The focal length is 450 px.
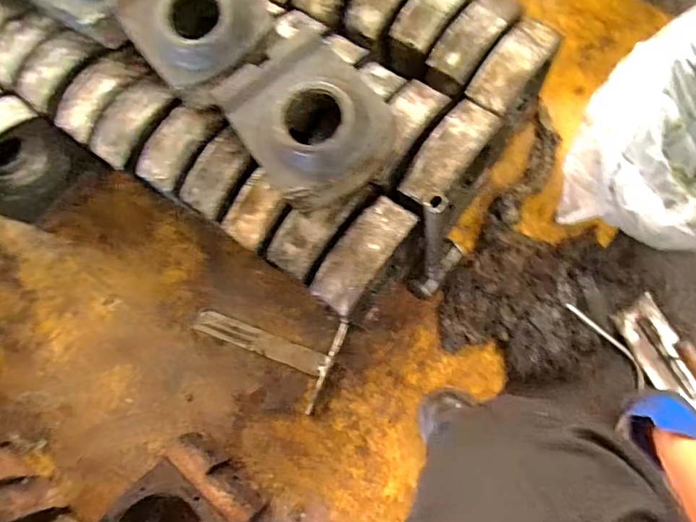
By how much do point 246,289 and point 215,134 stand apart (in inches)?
10.05

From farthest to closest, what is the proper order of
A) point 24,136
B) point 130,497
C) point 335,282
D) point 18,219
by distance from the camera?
point 18,219, point 24,136, point 130,497, point 335,282

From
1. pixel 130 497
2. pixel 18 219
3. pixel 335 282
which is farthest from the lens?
pixel 18 219

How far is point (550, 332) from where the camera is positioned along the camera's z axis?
65.0 centimetres

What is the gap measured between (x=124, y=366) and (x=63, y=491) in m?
0.199

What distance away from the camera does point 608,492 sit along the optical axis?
0.595 ft

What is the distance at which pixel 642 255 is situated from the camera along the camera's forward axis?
2.231ft

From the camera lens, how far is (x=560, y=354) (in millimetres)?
643

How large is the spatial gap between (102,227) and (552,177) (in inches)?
30.86

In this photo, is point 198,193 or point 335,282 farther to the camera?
point 198,193

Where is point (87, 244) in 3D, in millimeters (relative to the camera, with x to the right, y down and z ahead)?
(-452, -29, 826)

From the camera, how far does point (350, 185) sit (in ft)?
1.806

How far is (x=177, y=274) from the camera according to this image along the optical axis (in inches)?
31.32

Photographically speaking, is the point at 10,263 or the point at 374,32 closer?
the point at 374,32

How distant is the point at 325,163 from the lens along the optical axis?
0.520m

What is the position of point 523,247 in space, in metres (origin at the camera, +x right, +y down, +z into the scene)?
(0.286, -0.021, 0.700)

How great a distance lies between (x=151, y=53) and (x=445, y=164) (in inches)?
15.86

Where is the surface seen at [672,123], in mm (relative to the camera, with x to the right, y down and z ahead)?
(432, -183, 559)

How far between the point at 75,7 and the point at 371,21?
399 mm

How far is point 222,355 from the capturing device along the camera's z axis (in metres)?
0.748

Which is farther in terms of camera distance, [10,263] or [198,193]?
[10,263]

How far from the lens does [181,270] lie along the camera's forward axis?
79.6 centimetres

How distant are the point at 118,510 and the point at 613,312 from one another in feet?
2.493
